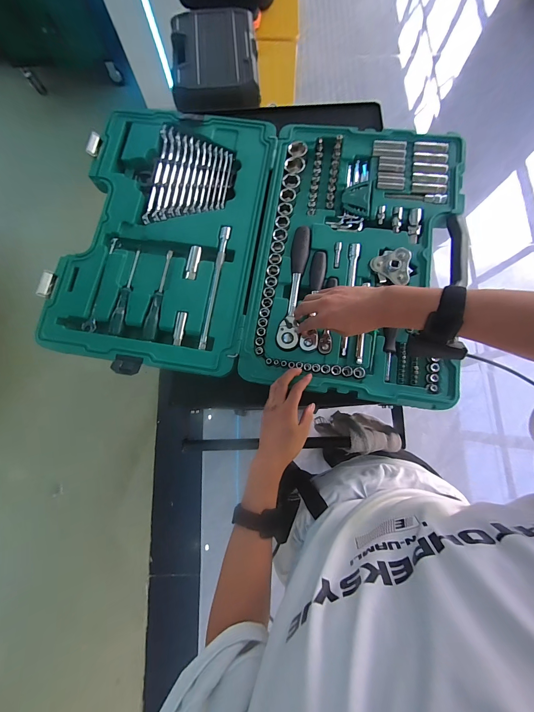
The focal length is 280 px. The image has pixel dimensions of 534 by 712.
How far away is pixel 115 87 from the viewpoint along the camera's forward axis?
5.995ft

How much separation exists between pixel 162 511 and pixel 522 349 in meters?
1.491

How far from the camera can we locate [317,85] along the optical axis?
159.6 cm

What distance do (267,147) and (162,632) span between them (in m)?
1.789

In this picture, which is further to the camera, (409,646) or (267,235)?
(267,235)

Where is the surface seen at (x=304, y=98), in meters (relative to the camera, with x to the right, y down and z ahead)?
(0.214, -1.466, 1.582)

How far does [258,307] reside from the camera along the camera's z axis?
515mm

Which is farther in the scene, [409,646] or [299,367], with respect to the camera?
[299,367]

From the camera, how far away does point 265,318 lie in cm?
51.2

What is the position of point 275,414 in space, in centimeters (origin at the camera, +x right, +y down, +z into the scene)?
(1.3, 9.2, 44.0)

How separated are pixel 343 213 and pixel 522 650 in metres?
0.602

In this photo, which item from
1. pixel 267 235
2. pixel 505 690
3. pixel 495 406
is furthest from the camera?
pixel 495 406

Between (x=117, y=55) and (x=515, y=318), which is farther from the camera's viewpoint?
(x=117, y=55)

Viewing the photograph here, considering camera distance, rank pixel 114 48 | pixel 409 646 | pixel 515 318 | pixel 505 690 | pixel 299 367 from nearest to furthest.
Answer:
1. pixel 505 690
2. pixel 409 646
3. pixel 515 318
4. pixel 299 367
5. pixel 114 48

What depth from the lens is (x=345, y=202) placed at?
21.32 inches

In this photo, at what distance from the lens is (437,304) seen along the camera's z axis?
0.334 meters

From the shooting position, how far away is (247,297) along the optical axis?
52.2 cm

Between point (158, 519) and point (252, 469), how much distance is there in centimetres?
119.3

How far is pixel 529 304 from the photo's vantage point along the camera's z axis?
310mm

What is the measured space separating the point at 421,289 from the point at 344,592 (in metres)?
0.334

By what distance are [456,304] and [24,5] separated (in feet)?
8.456

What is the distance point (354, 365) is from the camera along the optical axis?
48.3 cm

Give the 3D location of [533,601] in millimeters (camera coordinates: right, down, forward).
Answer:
(160, 147, 166)
